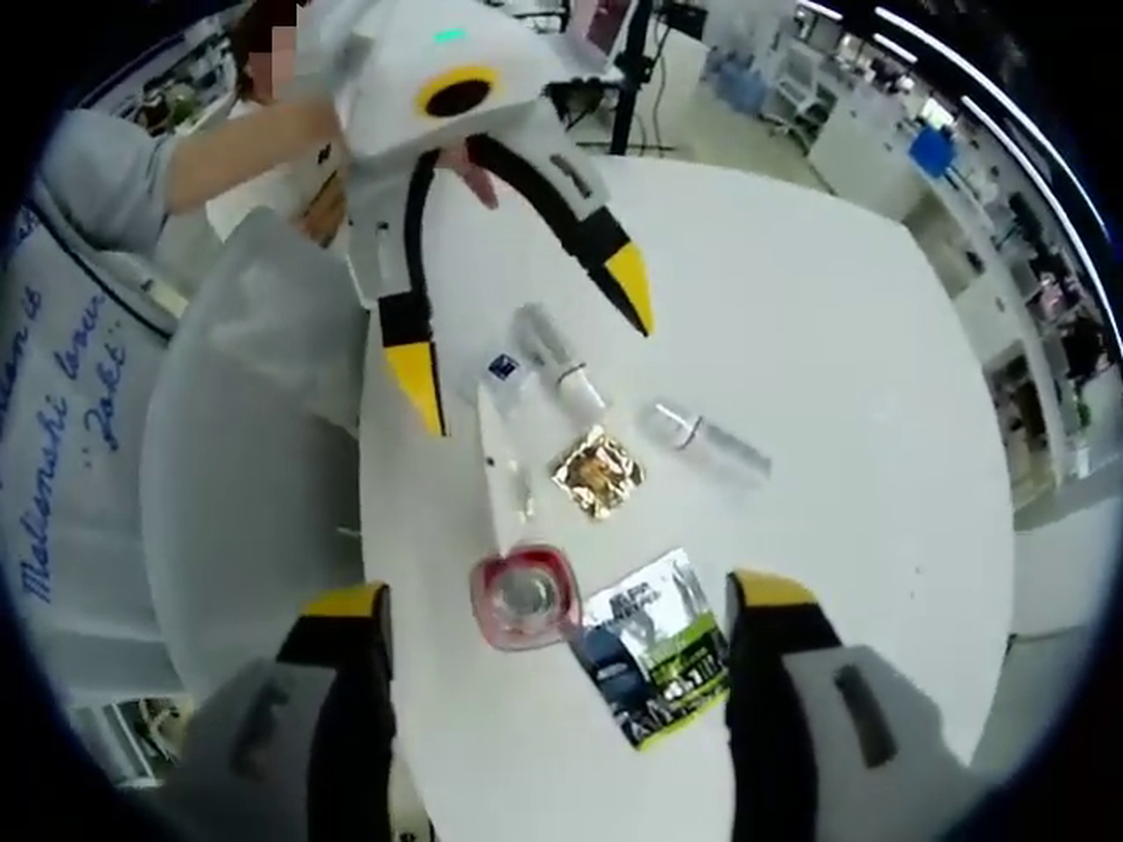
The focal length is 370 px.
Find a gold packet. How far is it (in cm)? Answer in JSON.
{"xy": [599, 472], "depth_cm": 29.9}
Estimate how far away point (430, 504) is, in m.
0.286
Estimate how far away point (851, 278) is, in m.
0.411
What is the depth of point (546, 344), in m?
0.309
